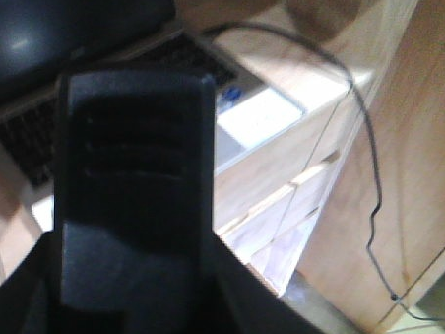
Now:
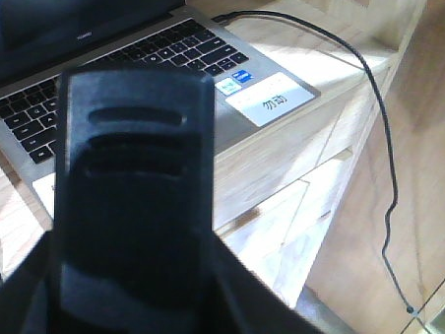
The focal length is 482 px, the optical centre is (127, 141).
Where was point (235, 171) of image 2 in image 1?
[227, 184]
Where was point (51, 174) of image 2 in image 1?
[50, 196]
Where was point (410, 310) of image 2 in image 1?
[393, 297]
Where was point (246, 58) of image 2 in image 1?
[235, 75]
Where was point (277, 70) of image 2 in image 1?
[266, 86]
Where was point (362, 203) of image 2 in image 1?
[349, 196]
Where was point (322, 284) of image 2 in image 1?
[311, 269]
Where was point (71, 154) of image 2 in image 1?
moved
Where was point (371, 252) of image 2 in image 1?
[357, 242]
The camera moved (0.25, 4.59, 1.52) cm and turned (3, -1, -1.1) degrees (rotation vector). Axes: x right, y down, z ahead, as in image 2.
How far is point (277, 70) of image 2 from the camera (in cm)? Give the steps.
Match in image 1: (266, 86)
Lens distortion: small
Without the rotation = (266, 86) rotated by (-3, 1, 1.1) degrees = (275, 114)
Parallax in y = 114 − 70 = 44 px
Pixels from centre = 114 − 141 = -27 px
Depth = (focal length × move down − pixels from centre × move ahead) / parallax = (482 × 4.59 − (-27) × 1.52) / 44 = (2212.38 − (-41.04)) / 44 = 2253.42 / 44 = 51.2 cm
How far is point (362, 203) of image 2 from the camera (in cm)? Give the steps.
Match in image 1: (349, 196)
Lens distortion: small
Without the rotation = (349, 196) rotated by (-3, 1, 1.1) degrees = (360, 227)
Parallax in y = 227 − 203 = 24 px
Pixels from centre = 227 − 141 = 86 px
Depth = (focal length × move down − pixels from centre × move ahead) / parallax = (482 × 4.59 − 86 × 1.52) / 24 = (2212.38 − 130.72) / 24 = 2081.66 / 24 = 86.7 cm
